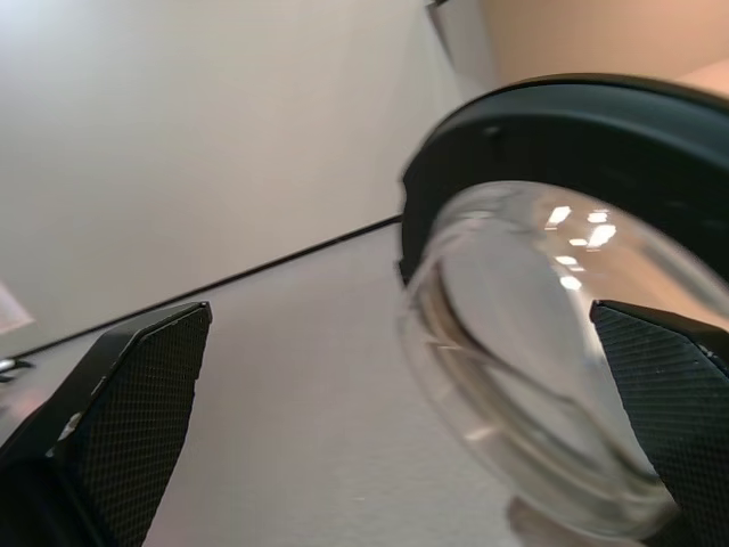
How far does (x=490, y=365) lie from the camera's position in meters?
0.38

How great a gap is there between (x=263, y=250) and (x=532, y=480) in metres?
1.77

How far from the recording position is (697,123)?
0.21 m

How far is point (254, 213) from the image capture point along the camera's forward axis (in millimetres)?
1908

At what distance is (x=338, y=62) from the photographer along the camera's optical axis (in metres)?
1.60

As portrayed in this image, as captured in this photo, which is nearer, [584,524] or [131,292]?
[584,524]

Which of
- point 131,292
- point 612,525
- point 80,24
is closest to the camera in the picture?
point 612,525

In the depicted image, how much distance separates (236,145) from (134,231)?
1.989ft

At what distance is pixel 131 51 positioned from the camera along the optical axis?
60.82 inches

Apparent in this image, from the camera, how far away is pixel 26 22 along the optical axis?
4.885 ft

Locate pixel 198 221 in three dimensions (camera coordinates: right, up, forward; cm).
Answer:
(-70.4, 21.6, 190.8)

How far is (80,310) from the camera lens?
81.69 inches

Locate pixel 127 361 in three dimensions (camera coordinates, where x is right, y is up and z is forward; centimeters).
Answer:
(-3.9, -1.5, 7.2)

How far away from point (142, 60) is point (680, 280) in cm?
179.2

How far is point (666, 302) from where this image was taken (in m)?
0.24

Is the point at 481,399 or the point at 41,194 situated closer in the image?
the point at 481,399

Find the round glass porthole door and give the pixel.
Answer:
[547, 341]

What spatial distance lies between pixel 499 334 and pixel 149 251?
192.4 centimetres
